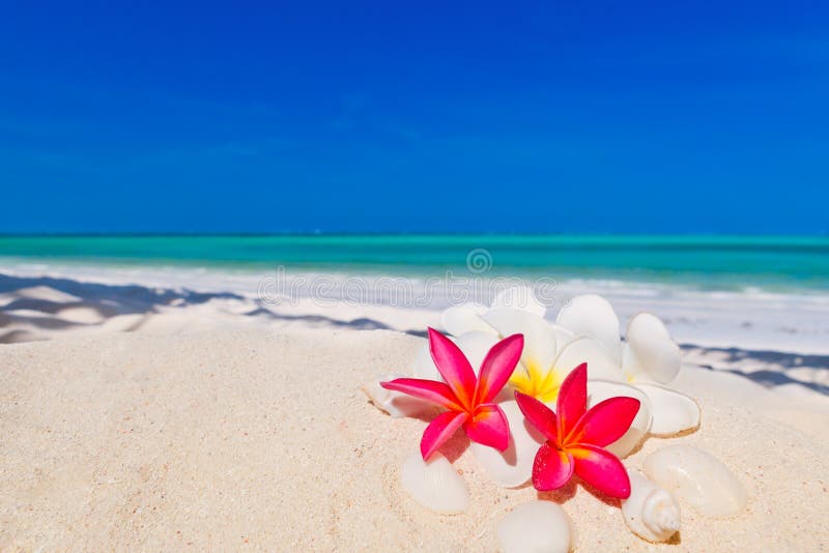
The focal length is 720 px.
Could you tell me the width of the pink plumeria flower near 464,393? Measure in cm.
7.2 cm
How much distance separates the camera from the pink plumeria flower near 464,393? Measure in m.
0.345 m
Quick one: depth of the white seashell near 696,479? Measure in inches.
13.1 in
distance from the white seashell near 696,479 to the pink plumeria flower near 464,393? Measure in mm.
113 mm
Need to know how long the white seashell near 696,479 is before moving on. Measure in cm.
4.9 cm
